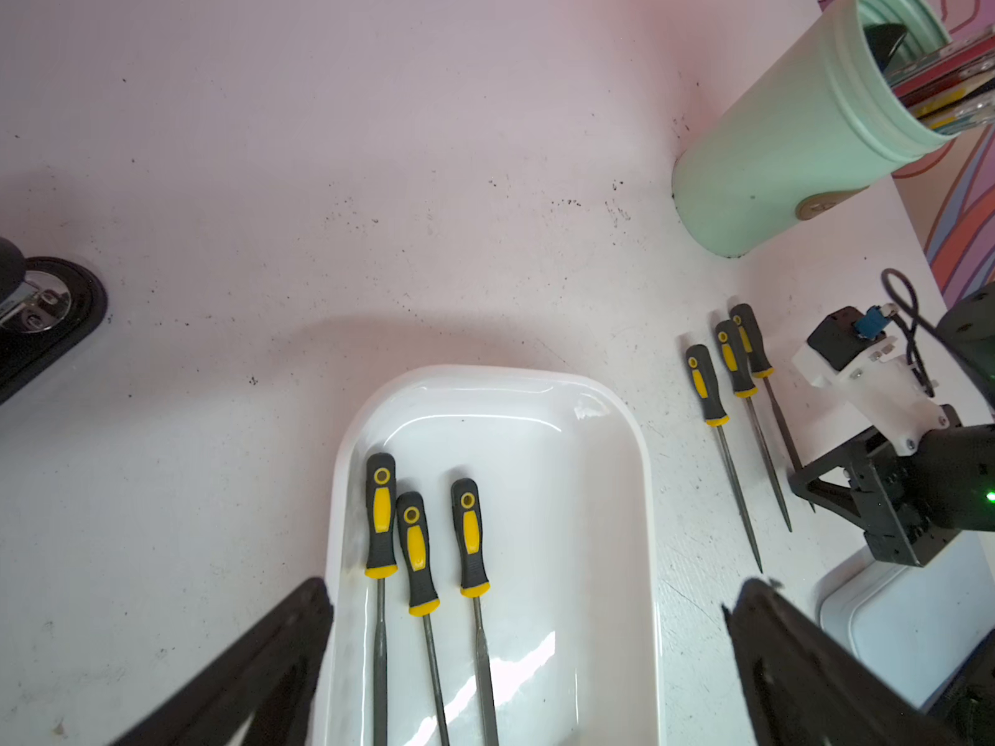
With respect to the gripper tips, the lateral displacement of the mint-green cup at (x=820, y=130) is 18.3 cm right.
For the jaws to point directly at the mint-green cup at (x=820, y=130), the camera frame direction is up.
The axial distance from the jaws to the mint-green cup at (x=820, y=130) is 23.5 cm.
